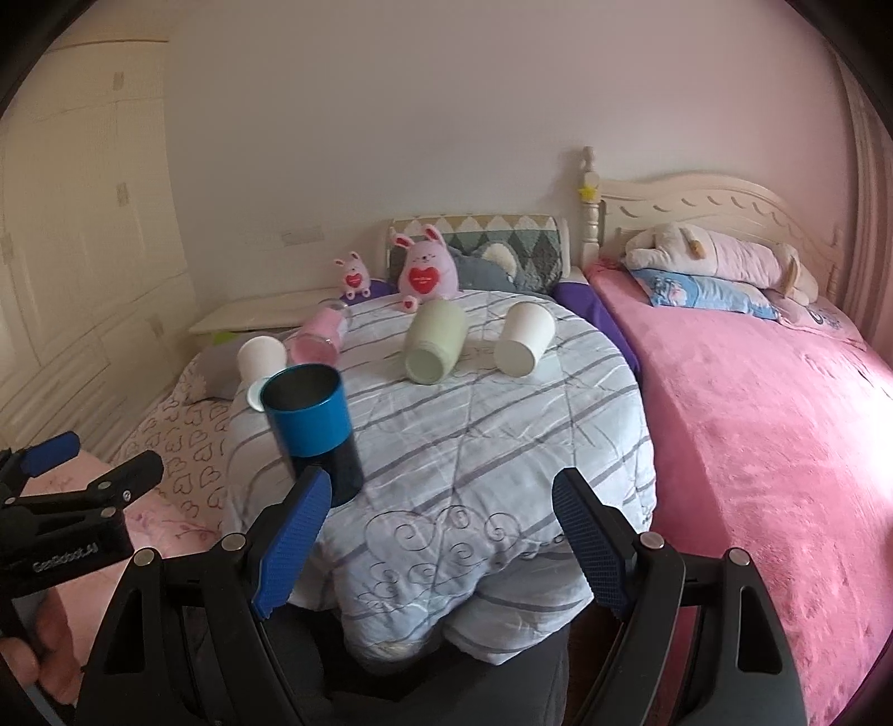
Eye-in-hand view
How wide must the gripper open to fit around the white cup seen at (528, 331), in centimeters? About 5.6 cm.
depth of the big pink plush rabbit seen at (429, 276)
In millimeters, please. About 605 mm.
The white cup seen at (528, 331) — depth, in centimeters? About 39.8 cm.
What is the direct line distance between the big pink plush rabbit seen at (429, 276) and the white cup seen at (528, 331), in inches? About 10.8 in.
